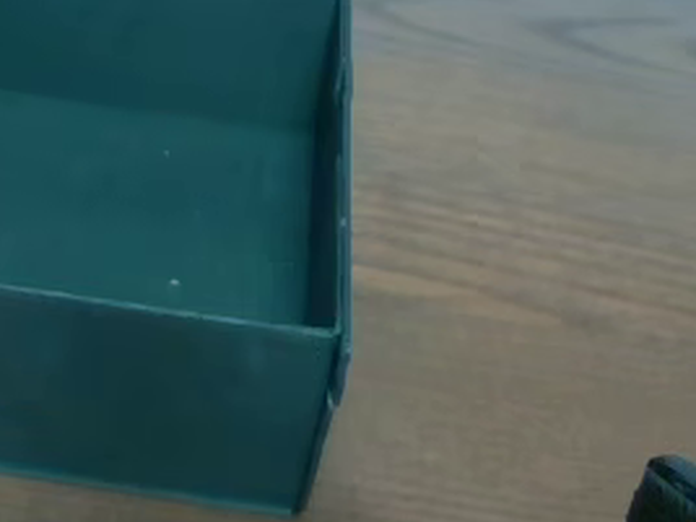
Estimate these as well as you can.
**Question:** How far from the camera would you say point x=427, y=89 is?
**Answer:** 17.8in or so.

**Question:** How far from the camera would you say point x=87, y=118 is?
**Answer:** 14.9in or so.

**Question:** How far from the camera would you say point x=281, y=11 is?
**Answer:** 14.0in or so.

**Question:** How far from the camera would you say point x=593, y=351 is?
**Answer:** 13.2in or so.

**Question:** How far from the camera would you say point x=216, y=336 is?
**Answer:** 8.0in or so.

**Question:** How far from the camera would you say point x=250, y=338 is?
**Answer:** 8.1in or so.

